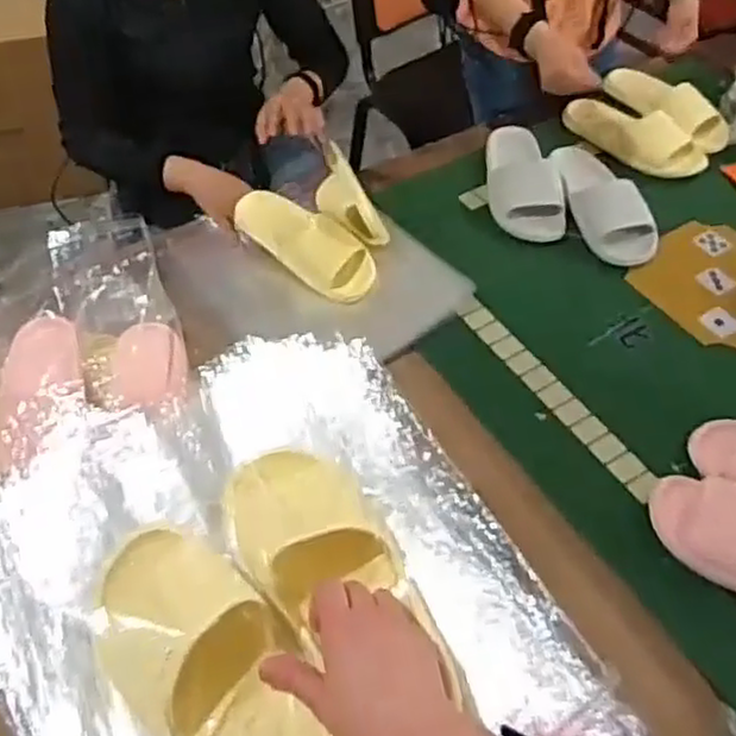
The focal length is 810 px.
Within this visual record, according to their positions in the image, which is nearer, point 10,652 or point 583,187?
point 10,652

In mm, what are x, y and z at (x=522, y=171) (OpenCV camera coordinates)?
(262, -344, 1351)

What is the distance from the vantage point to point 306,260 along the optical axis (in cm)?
120.6

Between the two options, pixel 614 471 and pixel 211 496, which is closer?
pixel 211 496

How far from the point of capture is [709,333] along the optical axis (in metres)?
1.166

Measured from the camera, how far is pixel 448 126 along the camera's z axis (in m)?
1.784

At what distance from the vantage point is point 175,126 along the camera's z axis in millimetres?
1317

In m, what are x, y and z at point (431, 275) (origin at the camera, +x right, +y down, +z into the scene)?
(0.092, -0.147, 1.197)

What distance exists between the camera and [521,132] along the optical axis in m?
1.424

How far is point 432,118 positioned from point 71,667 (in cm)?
149.1

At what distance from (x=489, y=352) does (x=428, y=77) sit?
88.6 centimetres

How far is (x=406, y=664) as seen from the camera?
0.543m

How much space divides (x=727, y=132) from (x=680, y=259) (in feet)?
1.240

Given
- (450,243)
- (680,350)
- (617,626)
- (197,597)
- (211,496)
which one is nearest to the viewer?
(197,597)

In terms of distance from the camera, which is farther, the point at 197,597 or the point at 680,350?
the point at 680,350

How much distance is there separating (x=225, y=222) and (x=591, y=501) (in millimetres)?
692

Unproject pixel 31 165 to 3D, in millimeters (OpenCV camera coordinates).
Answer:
(-1009, -615, 2316)

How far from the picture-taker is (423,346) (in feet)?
3.792

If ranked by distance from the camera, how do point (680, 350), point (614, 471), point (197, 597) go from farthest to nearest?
point (680, 350)
point (614, 471)
point (197, 597)

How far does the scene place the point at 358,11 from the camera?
2003mm

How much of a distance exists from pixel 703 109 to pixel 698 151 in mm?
116

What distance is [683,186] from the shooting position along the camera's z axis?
137.9 centimetres

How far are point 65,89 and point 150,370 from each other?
575 mm
